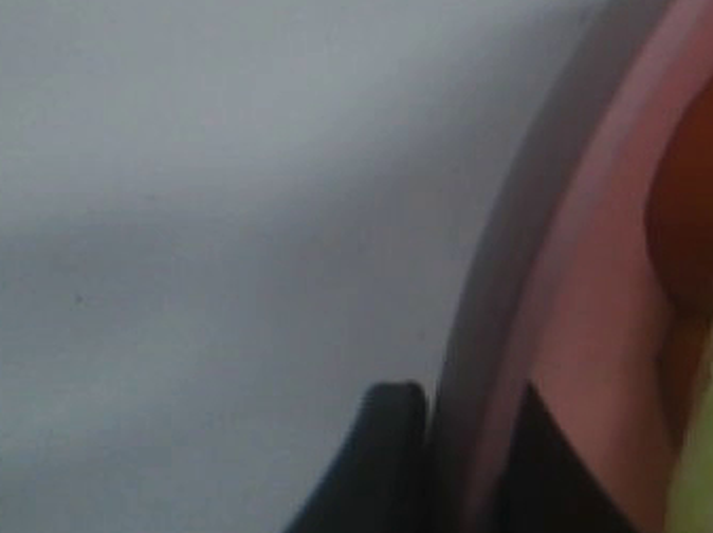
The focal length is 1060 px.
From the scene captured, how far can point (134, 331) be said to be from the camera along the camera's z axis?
0.251 m

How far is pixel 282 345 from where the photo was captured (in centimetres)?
26.5

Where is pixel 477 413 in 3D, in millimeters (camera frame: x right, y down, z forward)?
(12, 14, 102)

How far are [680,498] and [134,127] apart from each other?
0.152 meters

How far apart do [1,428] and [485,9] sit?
0.150 m

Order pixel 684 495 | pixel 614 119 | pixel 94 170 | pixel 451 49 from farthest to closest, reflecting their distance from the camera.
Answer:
pixel 451 49 > pixel 94 170 > pixel 684 495 > pixel 614 119

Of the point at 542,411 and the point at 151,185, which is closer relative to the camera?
the point at 542,411

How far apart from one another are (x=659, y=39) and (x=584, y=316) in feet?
0.146

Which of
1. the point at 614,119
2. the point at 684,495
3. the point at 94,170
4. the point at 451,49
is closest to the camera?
the point at 614,119

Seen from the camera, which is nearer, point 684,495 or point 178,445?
point 684,495

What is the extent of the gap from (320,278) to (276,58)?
0.182 feet

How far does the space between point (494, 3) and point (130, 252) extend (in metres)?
0.108

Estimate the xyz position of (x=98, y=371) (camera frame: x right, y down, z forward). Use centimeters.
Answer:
(-5.8, 2.3, 25.0)

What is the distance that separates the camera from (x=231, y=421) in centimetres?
26.5

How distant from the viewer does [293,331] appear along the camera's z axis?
26.4 cm

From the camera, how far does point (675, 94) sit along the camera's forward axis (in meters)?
0.130

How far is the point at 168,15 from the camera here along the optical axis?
23.6 centimetres

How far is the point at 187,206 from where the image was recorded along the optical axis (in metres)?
0.248

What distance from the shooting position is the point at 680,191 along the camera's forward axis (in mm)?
131

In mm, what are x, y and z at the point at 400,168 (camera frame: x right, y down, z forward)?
(11, -25, 264)

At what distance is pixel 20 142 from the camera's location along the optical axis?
0.232 metres

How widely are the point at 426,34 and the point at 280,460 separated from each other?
11.2cm
